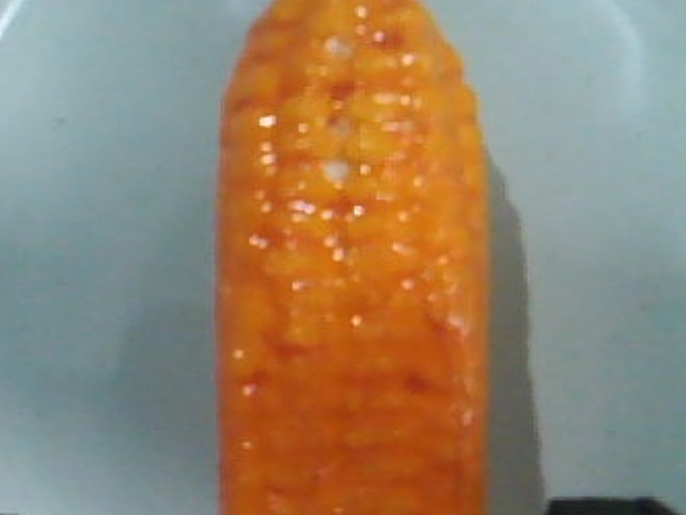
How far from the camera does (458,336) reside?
12.2 cm

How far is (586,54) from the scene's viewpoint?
15.3cm

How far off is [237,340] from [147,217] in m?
0.051

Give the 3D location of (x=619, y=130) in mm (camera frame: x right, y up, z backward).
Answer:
(40, 18, -152)

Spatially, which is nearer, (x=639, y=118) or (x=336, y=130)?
(x=336, y=130)

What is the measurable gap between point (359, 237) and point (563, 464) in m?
0.055

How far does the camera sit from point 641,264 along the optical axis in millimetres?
151

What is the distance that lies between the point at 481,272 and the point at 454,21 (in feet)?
0.157

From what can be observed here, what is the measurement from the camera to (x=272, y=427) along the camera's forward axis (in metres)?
0.122

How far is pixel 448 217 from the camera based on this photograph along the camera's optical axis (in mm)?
124

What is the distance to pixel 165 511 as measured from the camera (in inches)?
6.56

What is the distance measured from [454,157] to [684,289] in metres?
0.046

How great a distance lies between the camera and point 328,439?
120 millimetres

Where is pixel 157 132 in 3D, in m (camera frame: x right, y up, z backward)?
(-0.031, 0.021, -0.168)

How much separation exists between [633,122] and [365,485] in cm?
6.8

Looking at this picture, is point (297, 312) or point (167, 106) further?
point (167, 106)

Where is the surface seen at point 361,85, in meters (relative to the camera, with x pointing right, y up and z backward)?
(0.002, 0.021, -0.125)

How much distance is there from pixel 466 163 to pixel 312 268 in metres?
0.023

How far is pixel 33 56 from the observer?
0.561ft

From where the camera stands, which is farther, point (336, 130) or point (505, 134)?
point (505, 134)

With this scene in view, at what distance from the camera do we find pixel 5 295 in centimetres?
17.4
